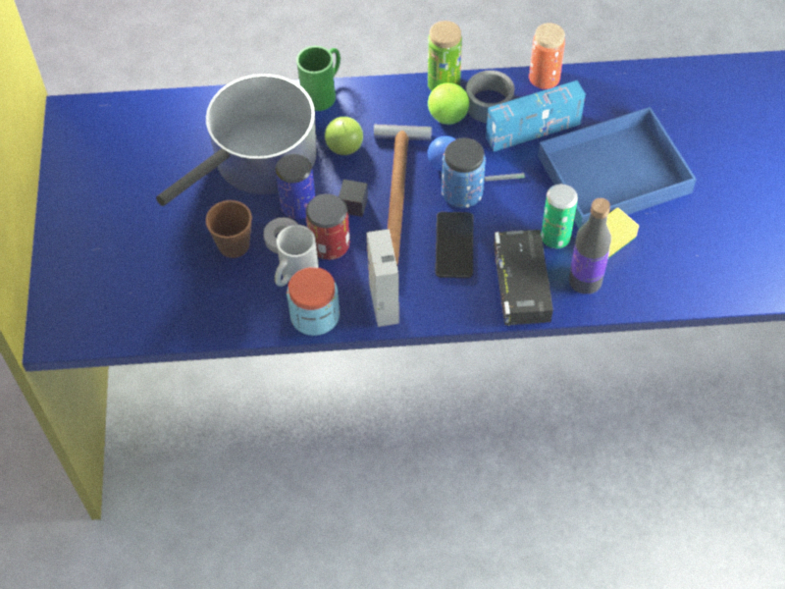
distance the bottle @ (591, 250) to the jar @ (444, 54):
1.7 feet
the surface at (16, 278) to the cube @ (354, 196) dist:
2.0 feet
depth reading for the jar @ (444, 54):
8.2 feet
the bottle @ (591, 250) z-depth:
7.3 feet
